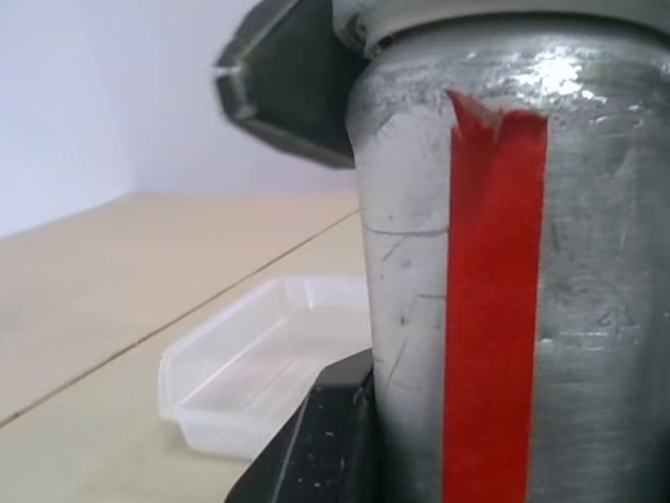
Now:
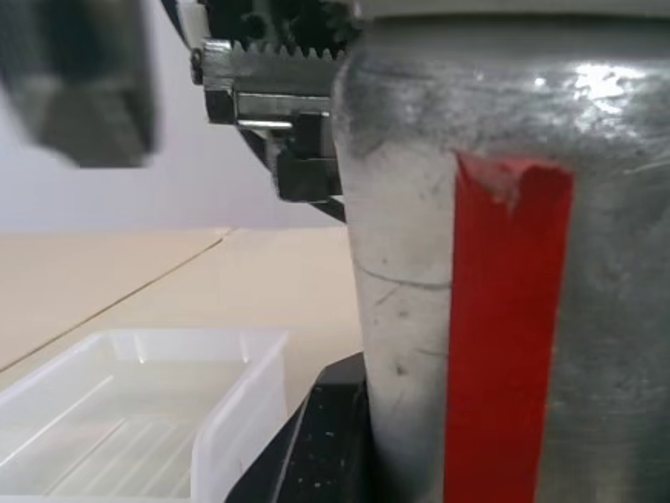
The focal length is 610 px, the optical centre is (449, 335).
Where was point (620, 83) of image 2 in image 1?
moved
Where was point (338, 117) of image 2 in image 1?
moved
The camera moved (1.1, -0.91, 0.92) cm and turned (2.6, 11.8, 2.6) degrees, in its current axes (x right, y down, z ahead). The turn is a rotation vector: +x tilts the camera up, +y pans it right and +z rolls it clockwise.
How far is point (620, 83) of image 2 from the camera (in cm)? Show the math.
Same point in image 1: it moved, so can't triangulate
Estimated depth ≈ 5.4 cm
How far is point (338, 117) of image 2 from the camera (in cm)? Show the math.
Same point in image 1: it moved, so can't triangulate
Estimated depth ≈ 6.2 cm
